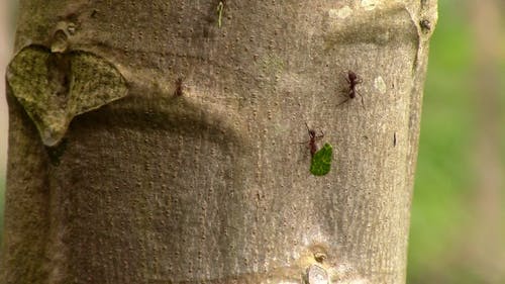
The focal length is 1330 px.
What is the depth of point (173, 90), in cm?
41.7
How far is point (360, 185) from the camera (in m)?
0.435
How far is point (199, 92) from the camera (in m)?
0.417
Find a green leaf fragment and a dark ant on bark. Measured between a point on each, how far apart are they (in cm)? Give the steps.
Green leaf fragment: pixel (322, 161), depth ≈ 42.2 cm
Dark ant on bark: pixel (351, 88), depth ≈ 42.6 cm
Offset across the image ≈ 2.5 cm
Depth offset = 42.6 − 42.2 = 0.4 cm
Straight-line distance = √(offset across the image² + depth offset²) = √(2.5² + 0.4²) = 2.5 cm
